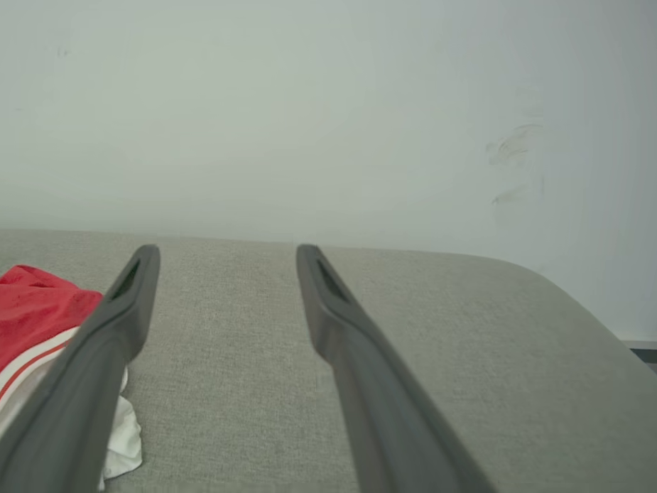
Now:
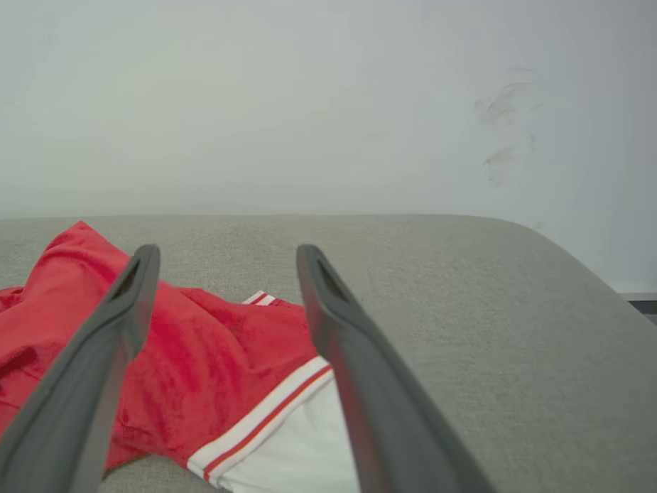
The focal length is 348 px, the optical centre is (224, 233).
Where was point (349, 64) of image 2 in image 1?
[361, 96]
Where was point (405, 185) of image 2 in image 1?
[411, 220]
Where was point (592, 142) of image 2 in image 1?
[600, 188]
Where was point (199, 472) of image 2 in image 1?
out of view
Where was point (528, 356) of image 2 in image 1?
[542, 417]
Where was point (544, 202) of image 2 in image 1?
[550, 244]
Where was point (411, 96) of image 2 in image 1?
[422, 132]
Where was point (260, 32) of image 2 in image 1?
[274, 58]
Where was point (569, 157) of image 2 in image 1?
[576, 201]
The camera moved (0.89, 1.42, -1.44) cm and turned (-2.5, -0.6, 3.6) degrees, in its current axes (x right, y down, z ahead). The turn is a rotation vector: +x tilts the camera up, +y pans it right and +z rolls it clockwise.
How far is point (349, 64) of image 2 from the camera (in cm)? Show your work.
Same point in image 1: (361, 96)
Lens distortion: small
With the camera's turn undone = (361, 96) rotated by (2.5, 0.6, -3.6) degrees = (358, 69)
Disparity in x = 358 - 349 = 9 px, too small to triangulate
Depth ≈ 54.4 cm
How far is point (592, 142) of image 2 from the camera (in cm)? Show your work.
Same point in image 1: (600, 188)
Lens distortion: too large to triangulate
Depth ≈ 55.9 cm
